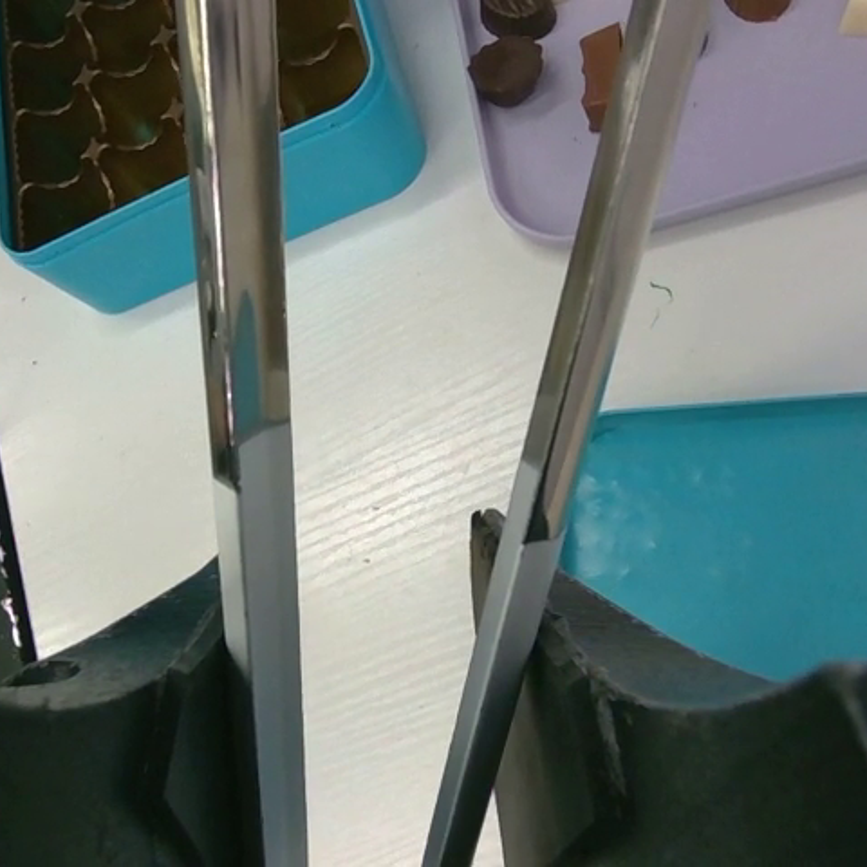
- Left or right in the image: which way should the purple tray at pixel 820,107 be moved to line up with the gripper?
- left
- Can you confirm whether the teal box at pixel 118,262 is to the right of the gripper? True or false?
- false
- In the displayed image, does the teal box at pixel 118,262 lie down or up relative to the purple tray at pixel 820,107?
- down
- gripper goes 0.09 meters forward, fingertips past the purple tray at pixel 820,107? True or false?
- false
